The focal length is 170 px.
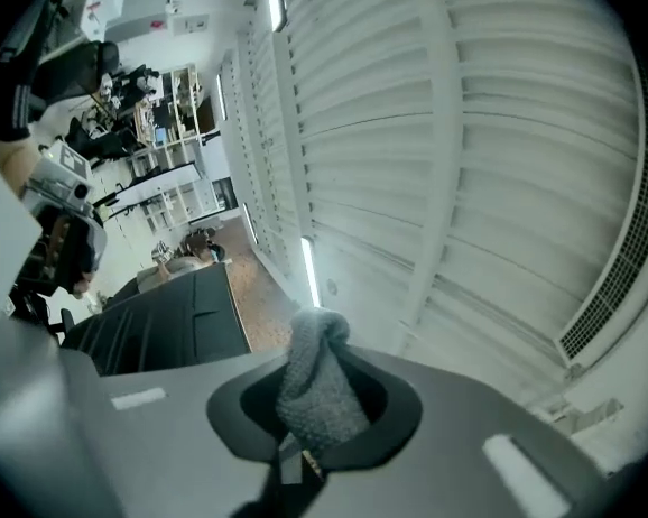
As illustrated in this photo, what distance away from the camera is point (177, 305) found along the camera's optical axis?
1.248ft

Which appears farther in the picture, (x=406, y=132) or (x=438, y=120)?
(x=406, y=132)

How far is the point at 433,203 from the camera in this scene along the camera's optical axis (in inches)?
33.66

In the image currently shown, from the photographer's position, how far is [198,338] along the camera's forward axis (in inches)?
11.90

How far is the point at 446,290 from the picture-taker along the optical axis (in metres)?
1.11

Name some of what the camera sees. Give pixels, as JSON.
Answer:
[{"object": "bunched cloth", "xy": [313, 363]}]

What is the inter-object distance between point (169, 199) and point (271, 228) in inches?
110.64

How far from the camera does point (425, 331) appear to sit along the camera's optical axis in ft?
4.61

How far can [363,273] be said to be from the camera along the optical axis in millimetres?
1876

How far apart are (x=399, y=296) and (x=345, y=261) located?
0.79 m

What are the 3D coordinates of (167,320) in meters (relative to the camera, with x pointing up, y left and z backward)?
(-0.159, 0.402, -0.330)

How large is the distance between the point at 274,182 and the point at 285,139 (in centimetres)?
135.2

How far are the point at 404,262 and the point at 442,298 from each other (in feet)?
1.39

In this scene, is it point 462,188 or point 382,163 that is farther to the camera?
point 382,163

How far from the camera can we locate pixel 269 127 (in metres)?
2.34

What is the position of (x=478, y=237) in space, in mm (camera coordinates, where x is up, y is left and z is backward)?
(129, -926, -814)

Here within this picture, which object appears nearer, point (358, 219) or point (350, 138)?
point (350, 138)

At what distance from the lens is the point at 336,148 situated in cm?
146.9
